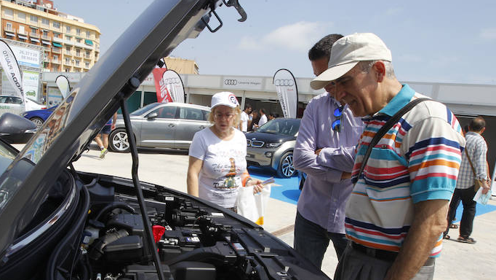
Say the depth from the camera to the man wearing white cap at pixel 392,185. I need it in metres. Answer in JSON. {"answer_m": 1.55}
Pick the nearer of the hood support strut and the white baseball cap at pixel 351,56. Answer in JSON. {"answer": "hood support strut"}
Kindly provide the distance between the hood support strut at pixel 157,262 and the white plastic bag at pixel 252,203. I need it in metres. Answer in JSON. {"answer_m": 1.92}
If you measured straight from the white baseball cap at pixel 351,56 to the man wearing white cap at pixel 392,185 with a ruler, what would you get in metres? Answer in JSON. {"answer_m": 0.46}
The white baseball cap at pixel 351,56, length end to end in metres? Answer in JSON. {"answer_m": 0.28}
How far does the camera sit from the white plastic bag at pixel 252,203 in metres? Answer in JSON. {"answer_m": 2.94}
